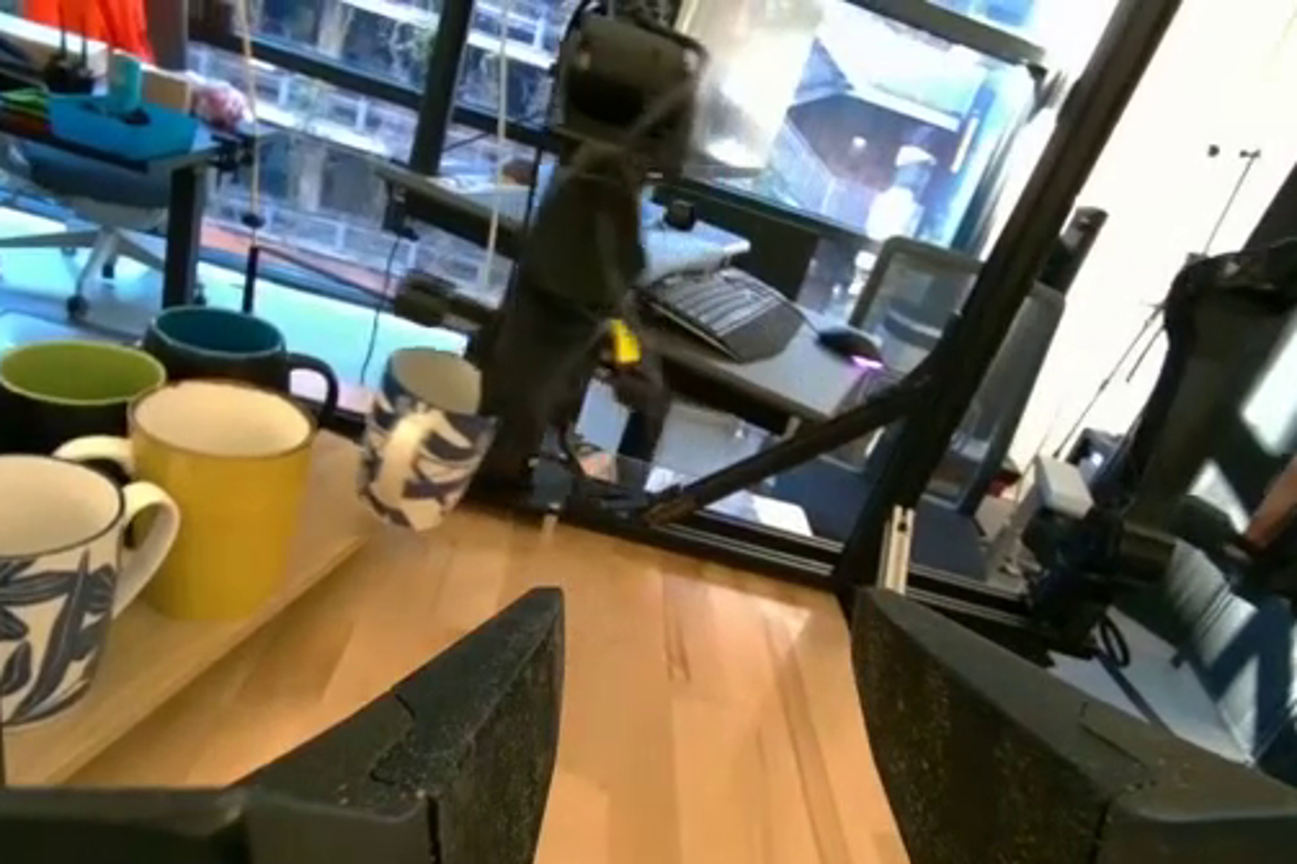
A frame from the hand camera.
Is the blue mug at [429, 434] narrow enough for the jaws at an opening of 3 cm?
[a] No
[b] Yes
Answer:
[a] No
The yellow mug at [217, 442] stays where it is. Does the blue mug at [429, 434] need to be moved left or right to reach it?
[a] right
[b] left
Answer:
[b] left
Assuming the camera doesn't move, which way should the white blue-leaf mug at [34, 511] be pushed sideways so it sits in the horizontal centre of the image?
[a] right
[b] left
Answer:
[a] right
